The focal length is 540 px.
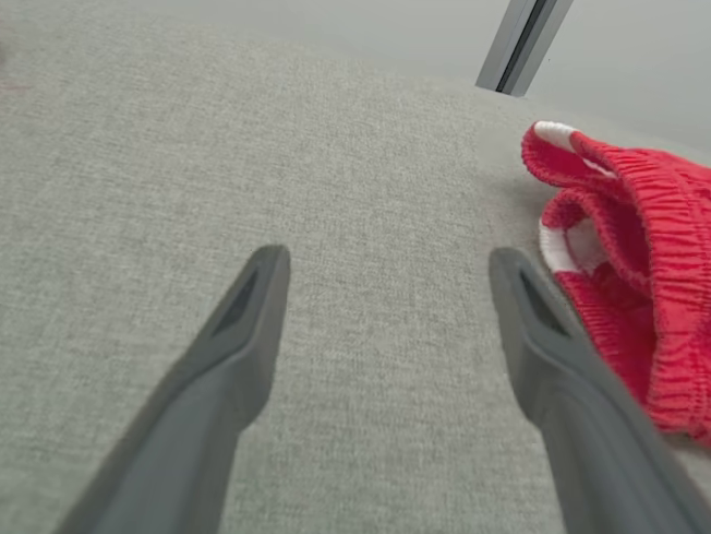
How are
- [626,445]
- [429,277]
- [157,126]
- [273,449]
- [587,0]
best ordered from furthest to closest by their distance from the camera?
[587,0], [157,126], [429,277], [273,449], [626,445]

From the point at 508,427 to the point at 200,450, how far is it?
0.104 meters

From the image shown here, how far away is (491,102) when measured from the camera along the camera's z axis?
0.309 m

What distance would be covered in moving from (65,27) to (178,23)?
2.17 inches

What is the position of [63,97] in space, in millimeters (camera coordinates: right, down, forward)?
(-115, -67, 215)

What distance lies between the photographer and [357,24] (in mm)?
586

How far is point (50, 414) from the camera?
0.427 ft

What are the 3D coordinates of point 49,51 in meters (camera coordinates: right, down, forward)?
(-0.134, -0.094, 0.238)

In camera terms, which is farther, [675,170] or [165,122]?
[165,122]

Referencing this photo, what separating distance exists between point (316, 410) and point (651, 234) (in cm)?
10.7

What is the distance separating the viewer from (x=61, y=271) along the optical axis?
157mm

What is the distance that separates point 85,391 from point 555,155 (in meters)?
0.176

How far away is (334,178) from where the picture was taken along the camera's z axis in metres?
0.215

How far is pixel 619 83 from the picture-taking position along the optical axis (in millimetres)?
630

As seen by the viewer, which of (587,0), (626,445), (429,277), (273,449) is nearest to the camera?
(626,445)

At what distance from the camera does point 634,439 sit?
6.4cm

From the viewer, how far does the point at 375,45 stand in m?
0.602

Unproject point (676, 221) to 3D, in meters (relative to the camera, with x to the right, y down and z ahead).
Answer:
(0.094, -0.013, 0.147)

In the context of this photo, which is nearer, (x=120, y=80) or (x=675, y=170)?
(x=675, y=170)

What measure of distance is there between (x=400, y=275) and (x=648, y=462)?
12.4 cm

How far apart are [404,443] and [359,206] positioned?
9.3cm

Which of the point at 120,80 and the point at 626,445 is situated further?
the point at 120,80

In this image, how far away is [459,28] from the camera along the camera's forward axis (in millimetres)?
584
